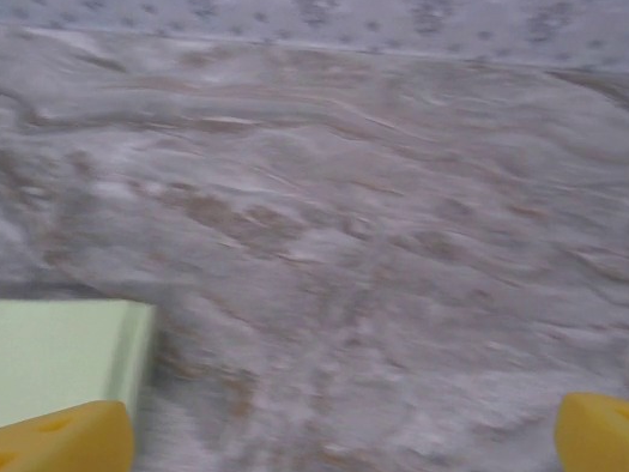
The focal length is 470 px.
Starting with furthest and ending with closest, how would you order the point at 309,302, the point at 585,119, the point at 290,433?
the point at 585,119, the point at 309,302, the point at 290,433

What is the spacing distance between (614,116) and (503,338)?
0.27 m

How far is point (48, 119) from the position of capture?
42.8 cm

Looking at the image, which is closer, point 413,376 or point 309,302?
point 413,376

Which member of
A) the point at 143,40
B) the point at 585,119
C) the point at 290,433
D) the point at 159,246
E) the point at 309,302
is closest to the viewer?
the point at 290,433

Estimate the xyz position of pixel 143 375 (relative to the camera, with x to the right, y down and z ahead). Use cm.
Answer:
(-10.0, 8.2, 27.7)

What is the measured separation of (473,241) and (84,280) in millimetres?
290

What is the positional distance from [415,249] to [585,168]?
0.595 ft

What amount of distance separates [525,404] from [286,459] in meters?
0.15

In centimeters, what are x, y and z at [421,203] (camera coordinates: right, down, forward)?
(8.7, -2.7, 37.8)

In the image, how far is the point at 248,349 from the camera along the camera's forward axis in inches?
12.32

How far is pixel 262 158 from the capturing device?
15.87 inches

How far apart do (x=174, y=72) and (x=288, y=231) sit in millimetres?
219

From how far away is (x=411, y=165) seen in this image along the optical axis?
0.40 m

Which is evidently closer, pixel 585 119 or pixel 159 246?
pixel 159 246

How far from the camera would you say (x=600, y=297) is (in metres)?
0.33

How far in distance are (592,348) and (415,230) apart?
0.15 metres

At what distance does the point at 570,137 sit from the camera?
0.42m

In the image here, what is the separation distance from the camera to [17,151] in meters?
0.41

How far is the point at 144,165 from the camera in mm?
399

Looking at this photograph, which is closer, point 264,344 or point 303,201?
point 264,344

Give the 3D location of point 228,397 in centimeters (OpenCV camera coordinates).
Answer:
(-5.4, 10.2, 29.6)

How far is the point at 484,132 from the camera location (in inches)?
16.58
